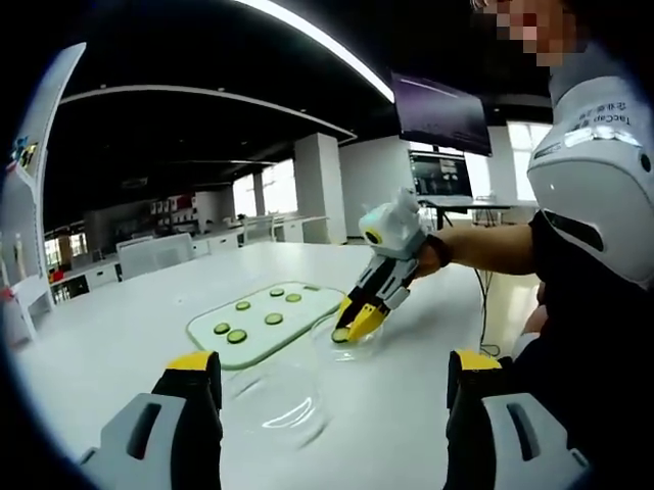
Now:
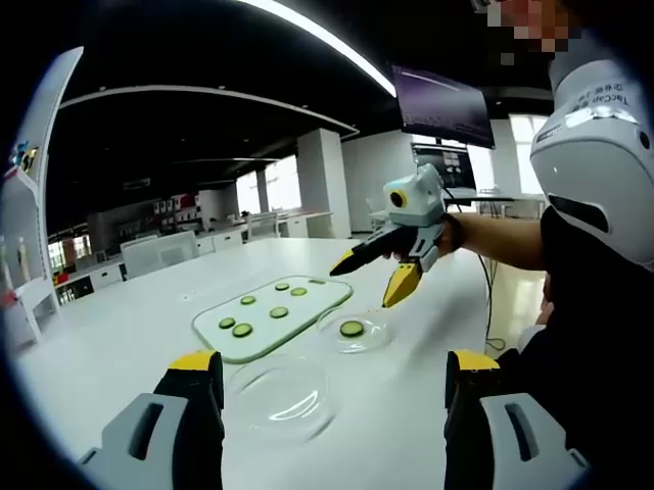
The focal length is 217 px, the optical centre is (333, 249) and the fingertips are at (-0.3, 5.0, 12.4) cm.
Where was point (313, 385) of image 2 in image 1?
[307, 392]
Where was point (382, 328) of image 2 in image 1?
[376, 336]
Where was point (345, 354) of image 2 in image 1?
[339, 362]
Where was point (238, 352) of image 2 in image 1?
[233, 358]
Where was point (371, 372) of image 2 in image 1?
[364, 380]
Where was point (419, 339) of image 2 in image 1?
[412, 348]
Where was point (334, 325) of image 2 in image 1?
[328, 333]
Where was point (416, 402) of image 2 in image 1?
[409, 410]
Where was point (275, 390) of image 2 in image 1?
[270, 396]
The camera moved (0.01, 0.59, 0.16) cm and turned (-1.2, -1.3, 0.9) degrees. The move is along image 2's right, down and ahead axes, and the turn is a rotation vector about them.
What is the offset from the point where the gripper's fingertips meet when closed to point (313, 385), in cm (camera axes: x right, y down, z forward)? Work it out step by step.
In image 1: (307, 392)
Lens distortion: too large to triangulate
Estimated depth: about 19.5 cm
Right of the camera: about -2.1 cm
Down from the camera: about 14.3 cm
From the fingertips = (right, down, depth) - fingertips = (-2.1, 14.3, 19.5) - (-0.3, 5.0, 12.4) = (-1.8, 9.3, 7.1) cm
Between the fingers? no
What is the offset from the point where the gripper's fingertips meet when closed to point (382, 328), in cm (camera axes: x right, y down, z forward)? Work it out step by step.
In image 1: (376, 336)
Lens distortion: small
With the camera's turn undone = (376, 336) rotated by (1.2, 1.3, -0.9) degrees = (382, 330)
Shift in y = 330 - 328 = 2 px, too small to triangulate
Estimated depth: about 28.7 cm
Right of the camera: about 7.0 cm
Down from the camera: about 11.2 cm
From the fingertips = (right, down, depth) - fingertips = (7.0, 11.2, 28.7) - (-0.3, 5.0, 12.4) = (7.3, 6.2, 16.3) cm
Between the fingers? no
